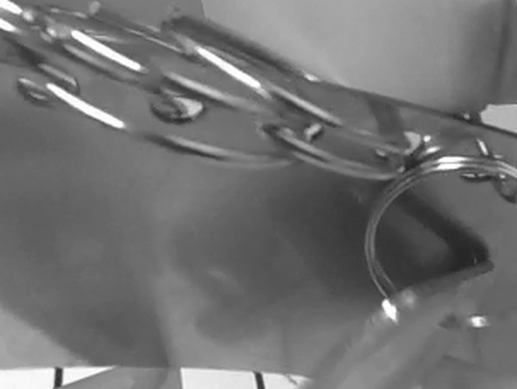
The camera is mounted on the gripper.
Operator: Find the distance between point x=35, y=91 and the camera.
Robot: 0.057 metres
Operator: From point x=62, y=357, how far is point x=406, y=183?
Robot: 0.046 metres
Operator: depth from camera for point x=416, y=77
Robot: 0.056 metres
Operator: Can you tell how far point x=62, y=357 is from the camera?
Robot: 0.082 metres
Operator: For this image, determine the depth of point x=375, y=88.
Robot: 0.061 metres
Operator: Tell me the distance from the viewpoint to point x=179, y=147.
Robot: 0.061 metres
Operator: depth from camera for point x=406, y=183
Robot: 0.065 metres
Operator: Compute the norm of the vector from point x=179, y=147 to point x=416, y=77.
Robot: 0.022 metres
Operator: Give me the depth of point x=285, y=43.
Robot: 0.066 metres
